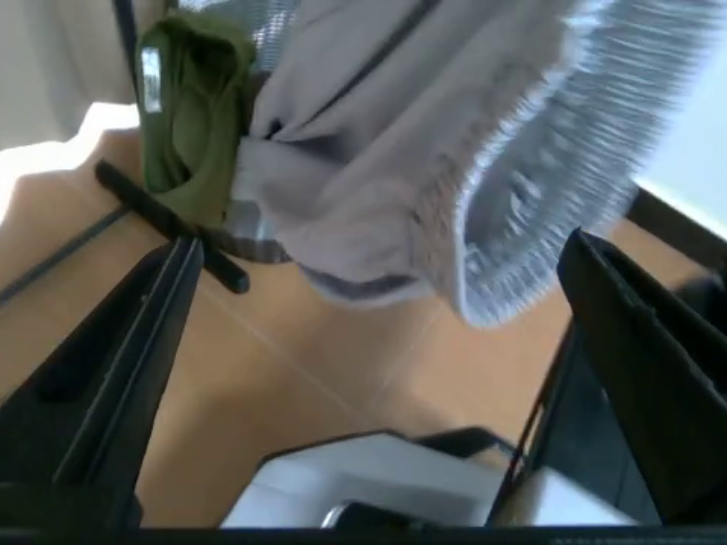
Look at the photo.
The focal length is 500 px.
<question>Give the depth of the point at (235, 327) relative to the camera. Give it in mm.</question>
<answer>Approximately 846 mm.</answer>
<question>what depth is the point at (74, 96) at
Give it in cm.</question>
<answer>Approximately 88.9 cm.</answer>
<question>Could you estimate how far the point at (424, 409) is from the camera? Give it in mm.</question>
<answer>About 889 mm from the camera.</answer>
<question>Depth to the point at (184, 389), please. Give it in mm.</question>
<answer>Maybe 782 mm.</answer>
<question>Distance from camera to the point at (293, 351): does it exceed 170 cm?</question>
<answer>no</answer>
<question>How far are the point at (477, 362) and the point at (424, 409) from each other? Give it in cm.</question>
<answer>I get 14.8 cm.</answer>
